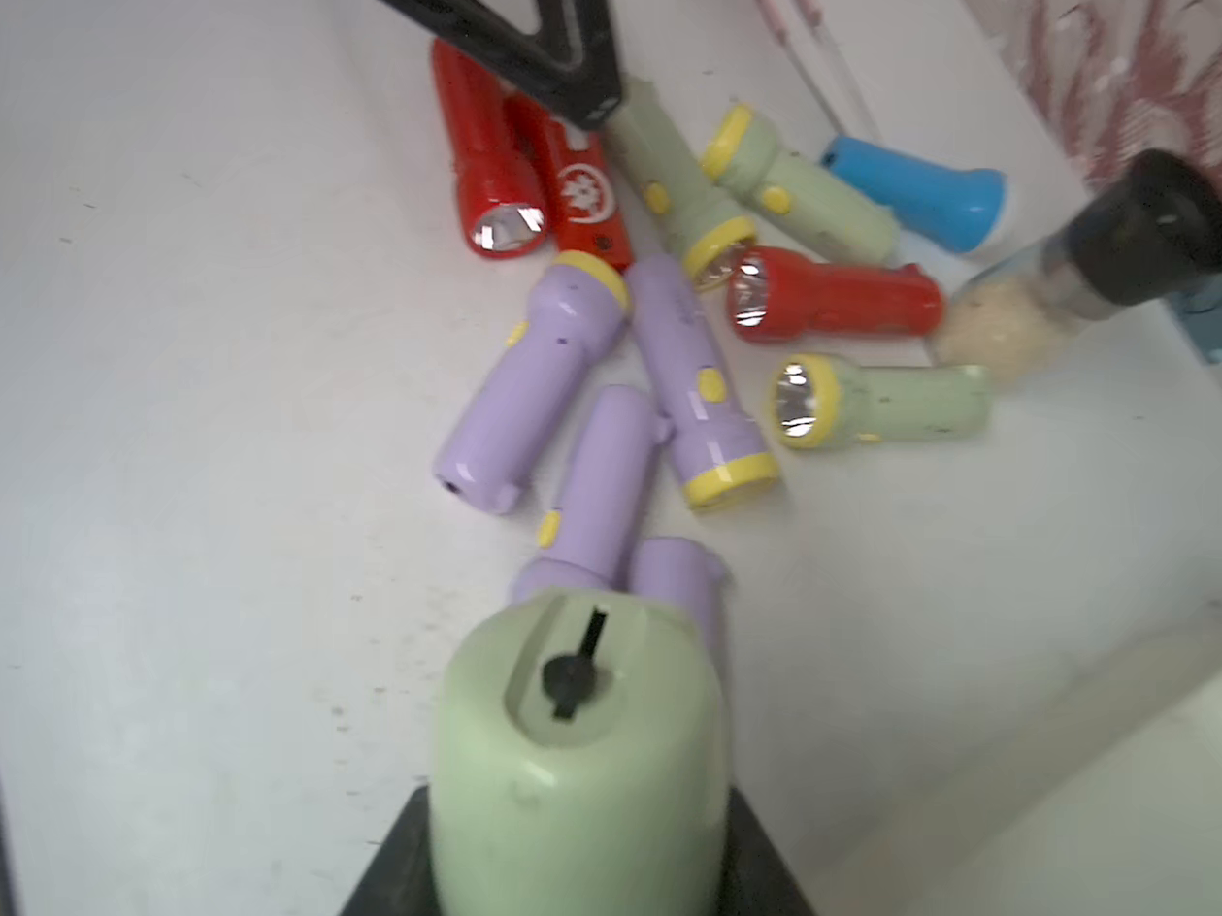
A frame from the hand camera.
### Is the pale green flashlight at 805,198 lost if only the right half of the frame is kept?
no

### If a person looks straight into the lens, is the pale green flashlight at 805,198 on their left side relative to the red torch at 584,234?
yes

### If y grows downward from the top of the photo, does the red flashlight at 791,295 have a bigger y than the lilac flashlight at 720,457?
no

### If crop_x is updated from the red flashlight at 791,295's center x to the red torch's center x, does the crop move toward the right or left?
left

